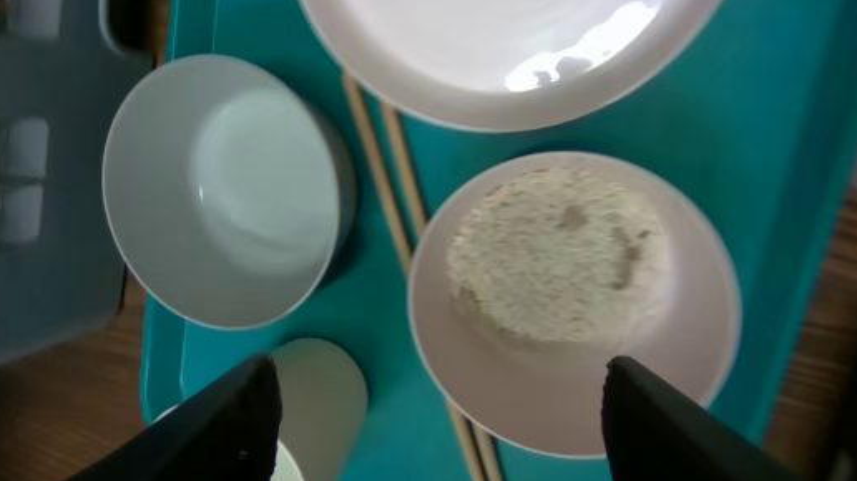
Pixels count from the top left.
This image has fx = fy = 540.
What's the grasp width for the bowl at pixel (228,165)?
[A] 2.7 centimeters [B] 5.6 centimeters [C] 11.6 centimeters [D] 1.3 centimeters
C
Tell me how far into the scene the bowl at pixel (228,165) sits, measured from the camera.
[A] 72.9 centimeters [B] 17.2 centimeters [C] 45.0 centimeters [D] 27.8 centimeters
D
